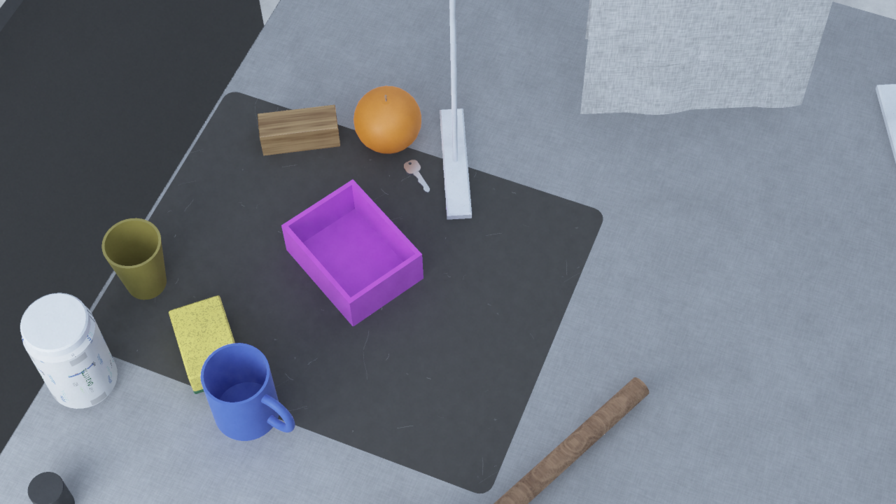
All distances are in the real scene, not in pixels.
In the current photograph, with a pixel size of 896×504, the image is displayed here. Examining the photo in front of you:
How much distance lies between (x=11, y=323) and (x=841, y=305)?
1.11 m

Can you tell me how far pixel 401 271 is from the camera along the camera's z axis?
163.1cm

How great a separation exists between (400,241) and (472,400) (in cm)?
20.5

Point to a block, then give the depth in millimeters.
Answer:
(298,129), 1749 millimeters

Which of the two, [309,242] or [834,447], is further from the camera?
[309,242]

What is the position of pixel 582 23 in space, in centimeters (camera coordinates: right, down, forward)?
(17.8, -30.2, 188.3)

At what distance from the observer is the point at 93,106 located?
199.3 cm

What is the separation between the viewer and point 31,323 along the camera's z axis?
1.50 meters

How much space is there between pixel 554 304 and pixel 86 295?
0.84 metres

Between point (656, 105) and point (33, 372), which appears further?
point (33, 372)

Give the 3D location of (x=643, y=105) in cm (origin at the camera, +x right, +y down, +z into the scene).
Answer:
(22.8, -17.1, 166.2)

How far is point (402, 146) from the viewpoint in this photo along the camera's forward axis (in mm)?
1741

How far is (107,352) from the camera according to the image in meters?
1.57

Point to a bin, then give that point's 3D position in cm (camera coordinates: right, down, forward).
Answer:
(353,252), at (-11.3, 0.0, 169.9)

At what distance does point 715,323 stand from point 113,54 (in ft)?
3.05

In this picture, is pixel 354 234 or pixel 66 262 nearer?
pixel 354 234

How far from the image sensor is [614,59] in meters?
1.59

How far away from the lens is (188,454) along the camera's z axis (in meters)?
1.57

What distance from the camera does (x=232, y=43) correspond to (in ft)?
7.81
